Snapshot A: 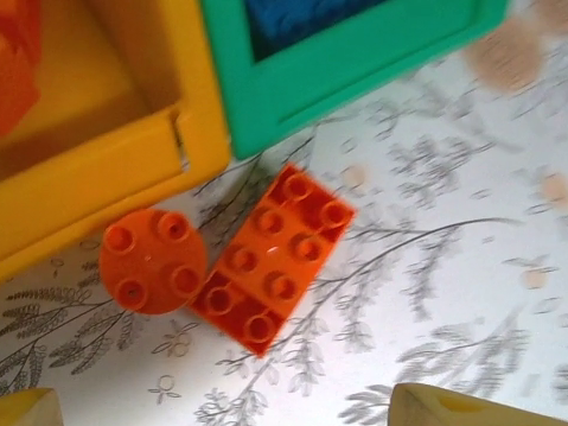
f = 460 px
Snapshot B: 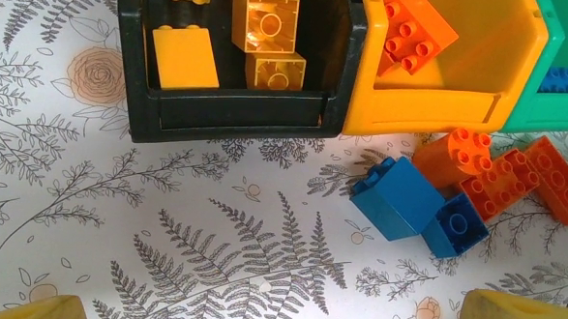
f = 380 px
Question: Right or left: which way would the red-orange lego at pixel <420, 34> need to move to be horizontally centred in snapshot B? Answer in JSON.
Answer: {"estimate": "left"}

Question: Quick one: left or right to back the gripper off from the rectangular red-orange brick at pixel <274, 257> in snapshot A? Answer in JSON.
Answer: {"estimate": "left"}

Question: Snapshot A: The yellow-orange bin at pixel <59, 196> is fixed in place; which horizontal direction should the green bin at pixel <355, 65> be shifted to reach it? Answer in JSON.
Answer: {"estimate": "left"}

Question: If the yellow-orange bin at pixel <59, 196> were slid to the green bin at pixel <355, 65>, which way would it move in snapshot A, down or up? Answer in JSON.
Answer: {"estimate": "up"}

